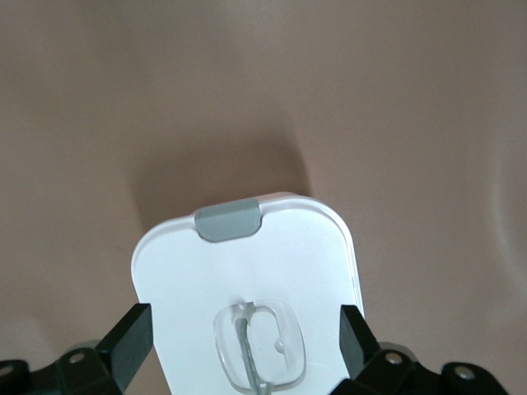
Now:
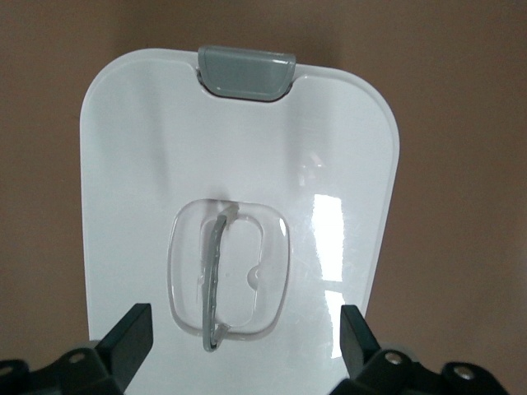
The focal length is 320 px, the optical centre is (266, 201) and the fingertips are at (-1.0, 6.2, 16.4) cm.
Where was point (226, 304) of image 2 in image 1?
[266, 368]
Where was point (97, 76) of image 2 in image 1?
[135, 253]
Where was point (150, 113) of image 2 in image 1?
[176, 266]
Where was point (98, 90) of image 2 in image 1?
[139, 264]
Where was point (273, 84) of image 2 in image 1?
[249, 225]
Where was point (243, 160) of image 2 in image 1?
[245, 275]
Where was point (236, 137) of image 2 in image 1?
[236, 263]
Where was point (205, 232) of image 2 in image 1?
[236, 325]
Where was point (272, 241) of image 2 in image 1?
[283, 318]
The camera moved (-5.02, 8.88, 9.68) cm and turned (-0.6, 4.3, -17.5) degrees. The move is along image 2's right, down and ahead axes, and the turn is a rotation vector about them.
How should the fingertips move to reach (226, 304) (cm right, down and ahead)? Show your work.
In image 1: (266, 368)
Lens distortion: small
Without the rotation = (266, 368) rotated by (0.6, -4.3, 17.5) degrees = (192, 354)
Parallax in y = 354 − 304 = 50 px
Pixels from centre = 354 − 201 = 153 px
Depth = (focal length × move down − pixels from centre × move ahead) / parallax = (320 × 8.88 − 153 × 9.68) / 50 = (2841.6 − 1481.04) / 50 = 1360.56 / 50 = 27.2 cm
Right of the camera = (x − centre x) × depth / focal length = (226 − 266) × 27.2 / 320 = -3.4 cm
Down from the camera = (y − centre y) × depth / focal length = (304 − 201) × 27.2 / 320 = 8.8 cm
From the fingertips = (right, down, depth) − fingertips = (-3.4, 8.8, 27.2) − (-1.0, 6.2, 16.4) = (-2.4, 2.6, 10.8) cm
Between the fingers? no
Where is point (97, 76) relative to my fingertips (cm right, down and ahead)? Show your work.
In image 1: (135, 253)
Lens distortion: small
Without the rotation = (135, 253) rotated by (0.6, -4.3, 17.5) degrees = (97, 204)
Parallax in y = 204 − 76 = 128 px
Pixels from centre = 204 − 201 = 3 px
Depth = (focal length × move down − pixels from centre × move ahead) / parallax = (320 × 8.88 − 3 × 9.68) / 128 = (2841.6 − 29.04) / 128 = 2812.56 / 128 = 22.0 cm
Right of the camera = (x − centre x) × depth / focal length = (97 − 266) × 22.0 / 320 = -11.6 cm
Down from the camera = (y − centre y) × depth / focal length = (76 − 201) × 22.0 / 320 = -8.6 cm
From the fingertips = (right, down, depth) − fingertips = (-11.6, -8.6, 22.0) − (-1.0, 6.2, 16.4) = (-10.6, -14.8, 5.6) cm
Between the fingers? no
